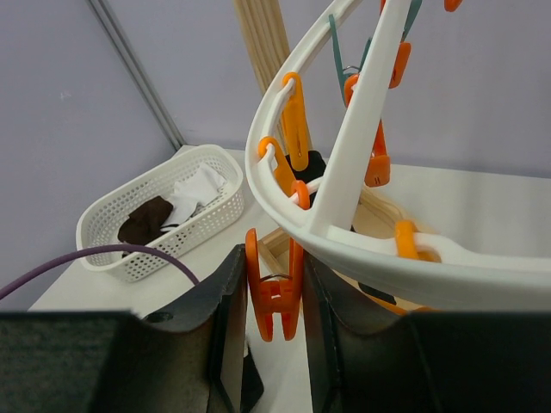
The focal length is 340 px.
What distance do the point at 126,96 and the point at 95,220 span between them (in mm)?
337

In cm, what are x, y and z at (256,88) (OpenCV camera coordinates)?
(-4.8, -26.9, 74.1)

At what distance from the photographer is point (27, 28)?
657 millimetres

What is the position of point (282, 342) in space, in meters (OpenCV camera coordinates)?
(0.006, 0.200, 0.509)

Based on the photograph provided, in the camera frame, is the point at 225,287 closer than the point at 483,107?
Yes

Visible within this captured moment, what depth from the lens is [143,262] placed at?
0.634m

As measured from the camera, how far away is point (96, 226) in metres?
0.748

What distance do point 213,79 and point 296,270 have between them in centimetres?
74.2

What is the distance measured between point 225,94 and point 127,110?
277 millimetres

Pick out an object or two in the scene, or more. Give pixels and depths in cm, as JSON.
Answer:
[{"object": "smooth orange plastic clip", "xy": [274, 301], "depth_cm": 13.5}]

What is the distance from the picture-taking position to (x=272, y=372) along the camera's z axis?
0.483 m

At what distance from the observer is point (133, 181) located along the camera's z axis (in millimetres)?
773

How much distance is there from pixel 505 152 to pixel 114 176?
0.879 m

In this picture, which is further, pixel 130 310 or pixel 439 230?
pixel 130 310

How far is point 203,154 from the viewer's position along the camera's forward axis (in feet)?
2.650

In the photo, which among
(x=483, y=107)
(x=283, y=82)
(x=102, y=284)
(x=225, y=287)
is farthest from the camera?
(x=102, y=284)

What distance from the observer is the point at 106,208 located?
76.6cm

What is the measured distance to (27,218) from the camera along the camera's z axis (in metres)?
0.713
